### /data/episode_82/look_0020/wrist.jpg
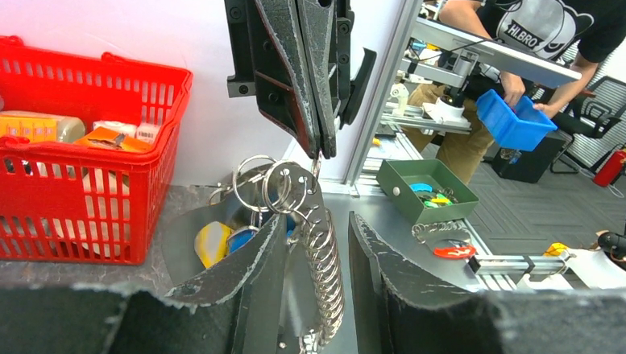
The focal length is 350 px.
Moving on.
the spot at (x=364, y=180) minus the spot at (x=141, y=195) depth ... 19 inches
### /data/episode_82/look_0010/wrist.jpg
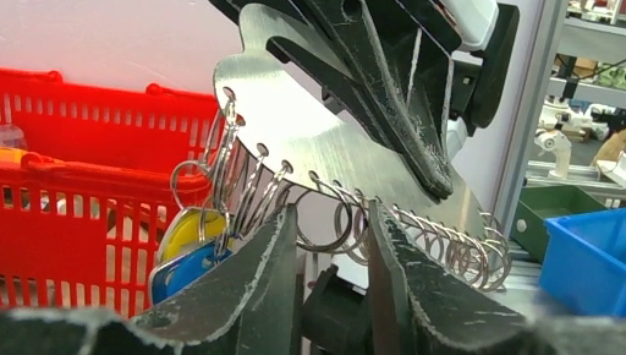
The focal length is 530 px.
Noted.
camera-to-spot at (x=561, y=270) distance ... 31 inches
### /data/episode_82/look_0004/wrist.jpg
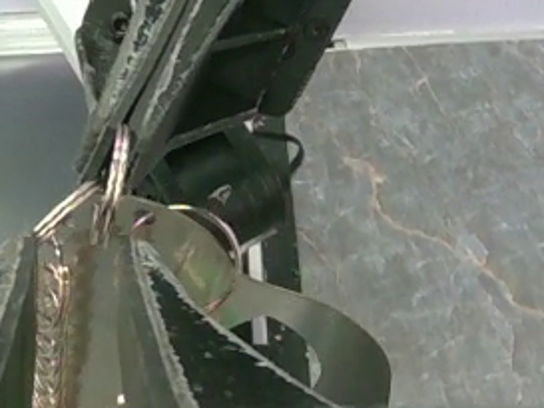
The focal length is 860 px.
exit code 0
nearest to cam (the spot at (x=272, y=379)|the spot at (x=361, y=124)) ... the spot at (x=272, y=379)
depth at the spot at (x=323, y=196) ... 26 inches
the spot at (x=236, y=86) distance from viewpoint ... 9 inches
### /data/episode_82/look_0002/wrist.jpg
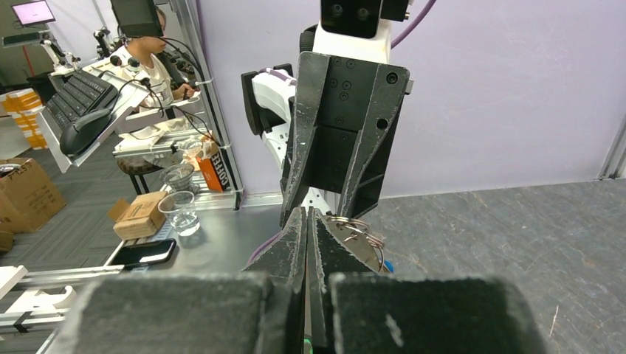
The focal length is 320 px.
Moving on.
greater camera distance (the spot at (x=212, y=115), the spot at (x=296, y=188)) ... the spot at (x=212, y=115)
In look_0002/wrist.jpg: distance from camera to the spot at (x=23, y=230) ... 93 inches
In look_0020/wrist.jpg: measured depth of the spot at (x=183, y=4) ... 24 inches
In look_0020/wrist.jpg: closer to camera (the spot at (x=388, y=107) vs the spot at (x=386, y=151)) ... the spot at (x=386, y=151)
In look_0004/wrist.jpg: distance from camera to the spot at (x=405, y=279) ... 25 inches
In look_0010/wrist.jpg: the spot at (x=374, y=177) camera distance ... 7 inches
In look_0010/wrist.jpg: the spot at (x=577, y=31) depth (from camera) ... 32 inches
